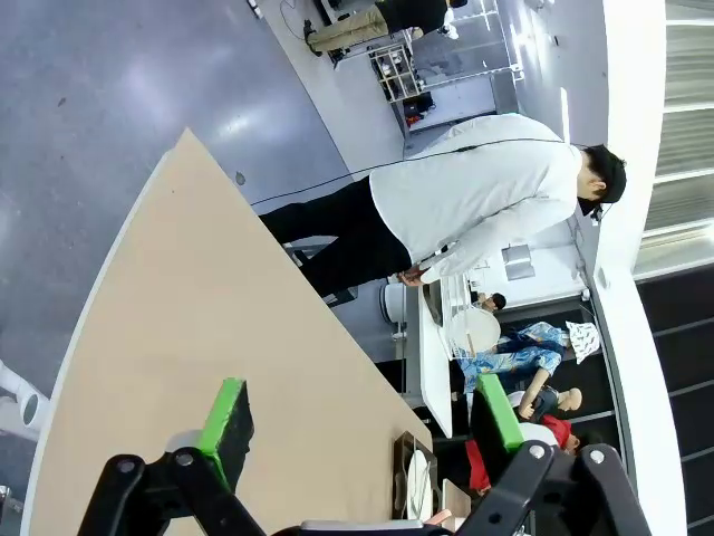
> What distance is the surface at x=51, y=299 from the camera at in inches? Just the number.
35
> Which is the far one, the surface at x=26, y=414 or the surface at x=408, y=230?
surface at x=408, y=230
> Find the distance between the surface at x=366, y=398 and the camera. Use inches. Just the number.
30
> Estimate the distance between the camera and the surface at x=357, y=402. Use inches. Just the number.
28
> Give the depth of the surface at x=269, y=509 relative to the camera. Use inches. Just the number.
16
